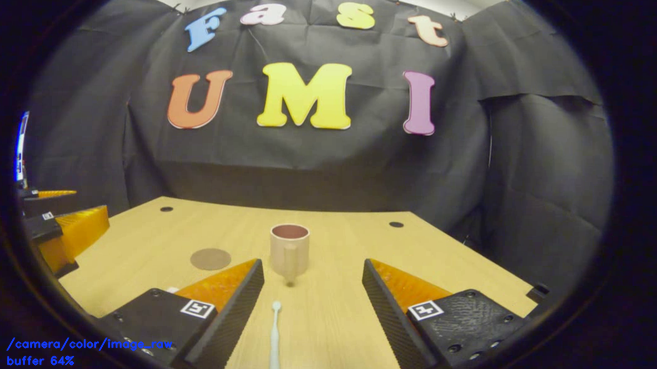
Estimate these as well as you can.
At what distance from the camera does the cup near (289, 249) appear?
29.6 cm
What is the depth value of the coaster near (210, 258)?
34.2 cm
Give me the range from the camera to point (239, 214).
60.8 cm
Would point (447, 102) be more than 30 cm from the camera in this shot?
yes
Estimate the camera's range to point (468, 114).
67.0 cm
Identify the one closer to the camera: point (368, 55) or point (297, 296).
point (297, 296)
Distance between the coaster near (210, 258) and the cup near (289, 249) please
20.0 cm
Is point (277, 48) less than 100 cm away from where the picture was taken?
yes
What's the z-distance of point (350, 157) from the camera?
70.1 cm
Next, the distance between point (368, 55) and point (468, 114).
51.9 cm
